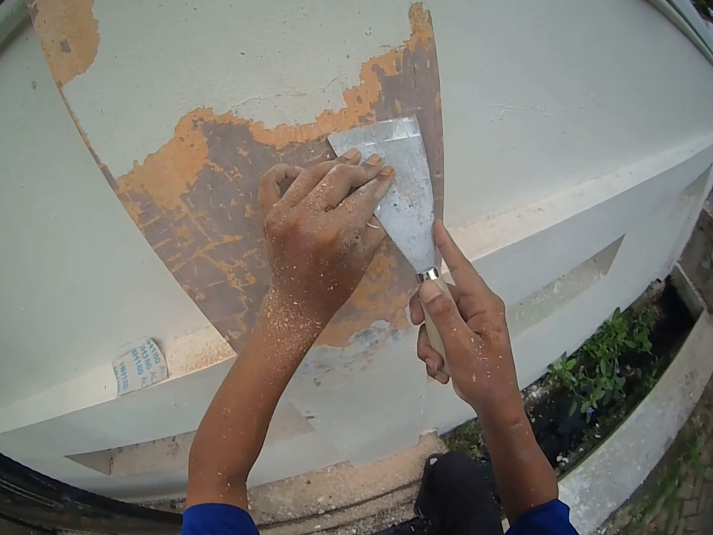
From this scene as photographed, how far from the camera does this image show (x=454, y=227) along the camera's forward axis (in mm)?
426

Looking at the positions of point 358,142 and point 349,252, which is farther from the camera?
point 358,142

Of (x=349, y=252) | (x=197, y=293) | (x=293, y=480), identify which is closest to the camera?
(x=349, y=252)

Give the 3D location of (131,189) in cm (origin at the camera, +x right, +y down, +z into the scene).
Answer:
(-16.6, -6.2, 18.4)

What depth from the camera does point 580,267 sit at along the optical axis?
98.4 cm

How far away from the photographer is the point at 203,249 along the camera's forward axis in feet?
0.806

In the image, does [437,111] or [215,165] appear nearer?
[215,165]

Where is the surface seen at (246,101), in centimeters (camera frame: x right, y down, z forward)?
(-7.2, -11.4, 18.2)

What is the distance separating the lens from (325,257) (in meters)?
0.186

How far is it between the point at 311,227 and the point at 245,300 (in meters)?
0.156

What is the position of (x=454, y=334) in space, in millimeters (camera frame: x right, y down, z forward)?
(66, 44, 198)

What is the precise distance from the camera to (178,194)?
20.5cm

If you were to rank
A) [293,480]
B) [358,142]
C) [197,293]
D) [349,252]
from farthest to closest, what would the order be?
1. [293,480]
2. [197,293]
3. [358,142]
4. [349,252]

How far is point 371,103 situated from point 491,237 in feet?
0.918

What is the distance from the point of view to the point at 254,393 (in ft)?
0.785

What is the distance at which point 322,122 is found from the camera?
0.213 meters

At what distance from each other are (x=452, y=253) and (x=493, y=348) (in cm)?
7.4

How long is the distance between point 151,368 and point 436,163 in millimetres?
429

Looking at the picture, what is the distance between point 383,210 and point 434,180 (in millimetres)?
88

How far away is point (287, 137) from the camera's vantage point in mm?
211

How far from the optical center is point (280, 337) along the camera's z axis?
0.756ft

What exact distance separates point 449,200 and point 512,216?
0.130 m

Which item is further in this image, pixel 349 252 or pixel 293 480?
pixel 293 480
